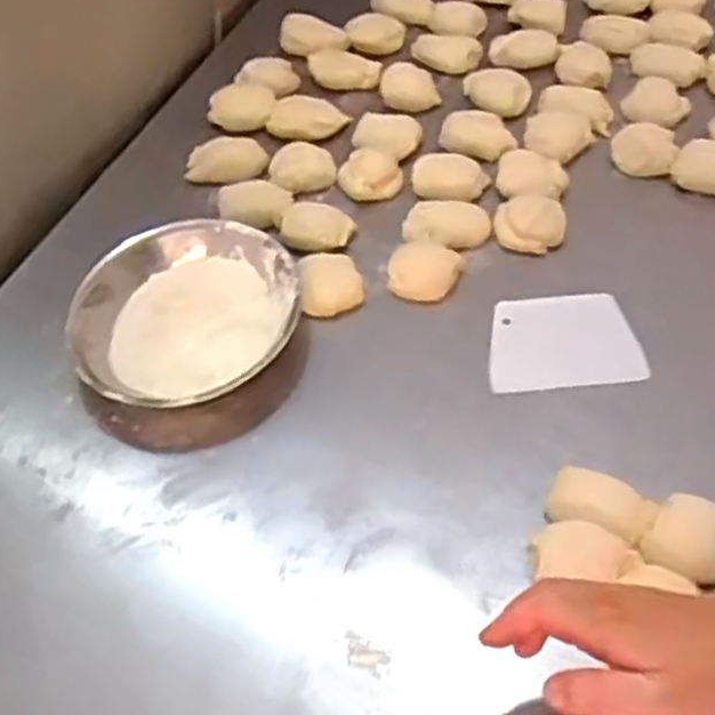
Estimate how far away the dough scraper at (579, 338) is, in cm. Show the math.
Edge pixels: (488, 370), (645, 356)
Actual size: about 13.7 cm
Apparent size = sqrt((645 - 488)^2 + (370 - 356)^2) = 158 px
Focal length: about 880 px
Distance from the camera = focal length * actual size / apparent size = 880 * 13.7 / 158 = 76.3 cm
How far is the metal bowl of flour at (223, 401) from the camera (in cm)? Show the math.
Edge pixels: (64, 332), (308, 332)
Actual size: about 20.5 cm
Apparent size = 308 - 64 = 244 px
Distance from the camera = focal length * actual size / apparent size = 880 * 20.5 / 244 = 73.9 cm
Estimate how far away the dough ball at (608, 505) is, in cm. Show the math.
Edge pixels: (550, 489), (654, 520)
Actual size: about 8.0 cm
Apparent size = sqrt((654 - 550)^2 + (520 - 489)^2) = 109 px
Distance from the camera = focal length * actual size / apparent size = 880 * 8.0 / 109 = 64.6 cm
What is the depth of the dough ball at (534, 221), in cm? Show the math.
Edge pixels: (492, 225), (567, 225)
Actual size: about 7.0 cm
Apparent size = 567 - 492 = 75 px
Distance from the camera = focal length * actual size / apparent size = 880 * 7.0 / 75 = 82.1 cm
